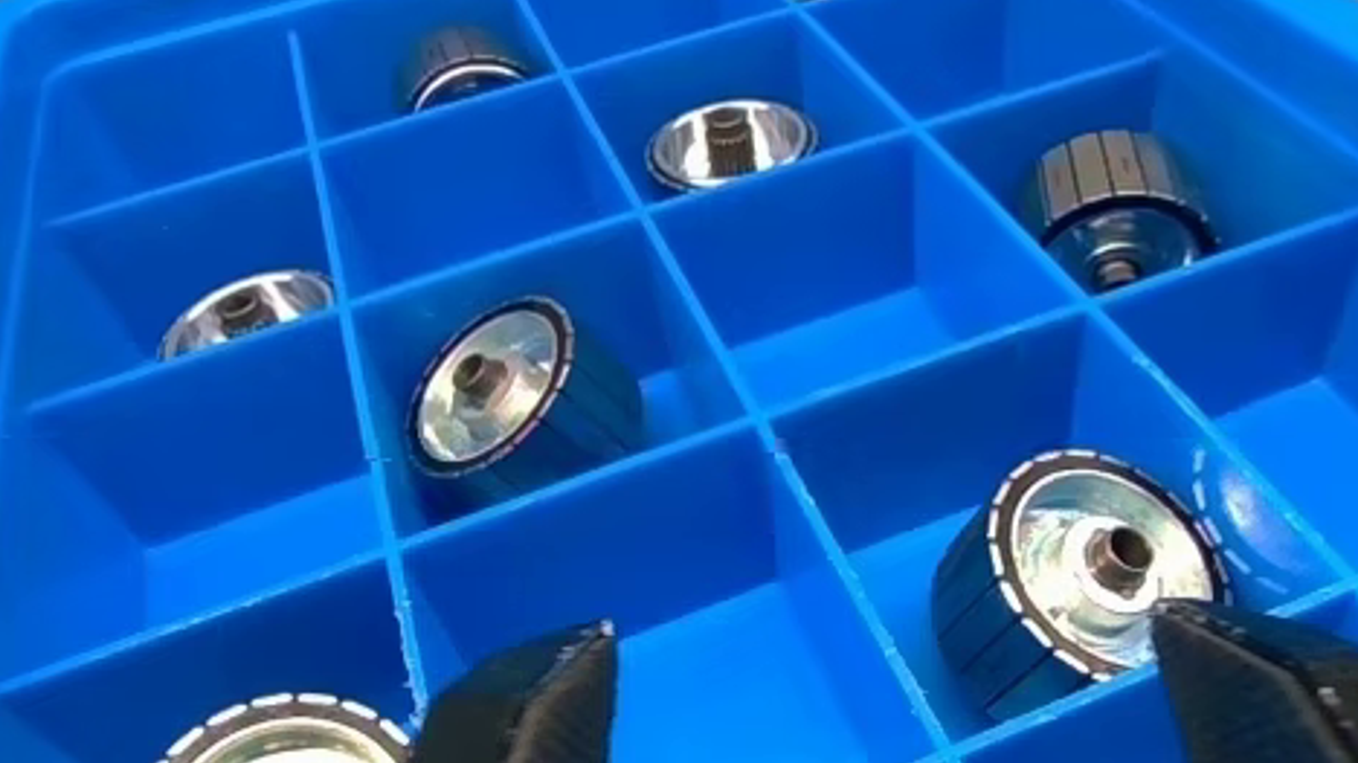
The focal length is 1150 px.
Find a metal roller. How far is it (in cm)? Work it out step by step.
Position in the image: (1054, 572)
Opposite edges: (955, 673), (1167, 493)
Apparent size = √((1167 − 955)² + (673 − 493)²) = 278 px
Physical size ≈ 4.3 cm
Distance = focal length × physical size ÷ apparent size = 1150 × 4.3 ÷ 278 = 17.8 cm
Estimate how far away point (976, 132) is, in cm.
22.2
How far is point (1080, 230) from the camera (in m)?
0.211
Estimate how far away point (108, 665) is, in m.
0.150
